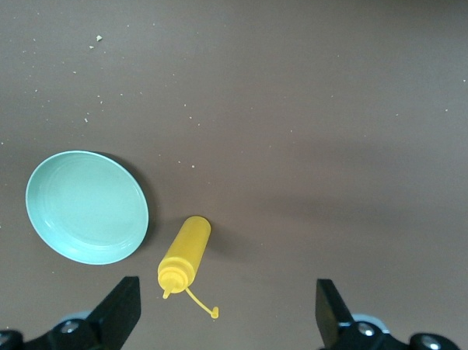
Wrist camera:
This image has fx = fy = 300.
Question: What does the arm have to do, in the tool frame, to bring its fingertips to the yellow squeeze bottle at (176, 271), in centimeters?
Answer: It's 7.8 cm left, 8.1 cm down and 19.7 cm forward.

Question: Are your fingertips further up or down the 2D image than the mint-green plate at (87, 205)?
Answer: The fingertips are further down in the 2D image.

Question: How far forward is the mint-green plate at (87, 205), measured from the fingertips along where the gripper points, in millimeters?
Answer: The mint-green plate at (87, 205) is 339 mm ahead.

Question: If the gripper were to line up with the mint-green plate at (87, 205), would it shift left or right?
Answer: Left.

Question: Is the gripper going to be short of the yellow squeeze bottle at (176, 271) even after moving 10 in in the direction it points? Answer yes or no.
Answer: no

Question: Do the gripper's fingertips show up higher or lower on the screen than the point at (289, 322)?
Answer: In the photo, the gripper's fingertips appear higher than the point at (289, 322).

